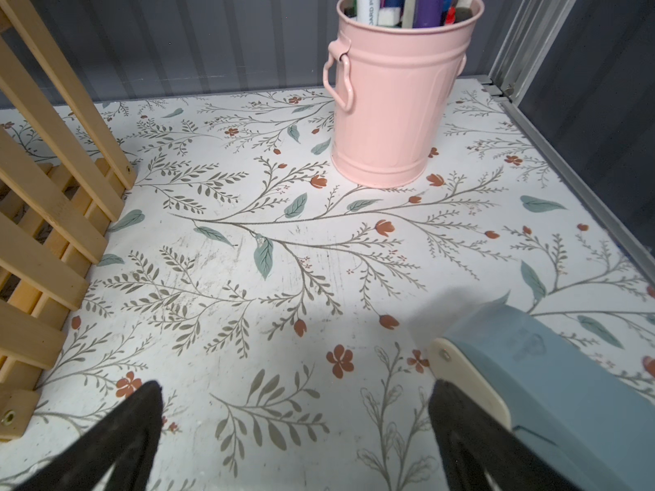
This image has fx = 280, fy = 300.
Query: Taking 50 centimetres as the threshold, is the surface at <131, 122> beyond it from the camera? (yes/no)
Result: No
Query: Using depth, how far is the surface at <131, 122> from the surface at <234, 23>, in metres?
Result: 0.18 metres
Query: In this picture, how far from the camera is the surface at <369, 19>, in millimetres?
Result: 192 millimetres
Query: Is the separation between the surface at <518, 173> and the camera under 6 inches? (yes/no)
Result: No
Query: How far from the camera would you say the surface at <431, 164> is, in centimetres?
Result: 28 centimetres
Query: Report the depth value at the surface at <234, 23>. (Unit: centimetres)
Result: 35 centimetres
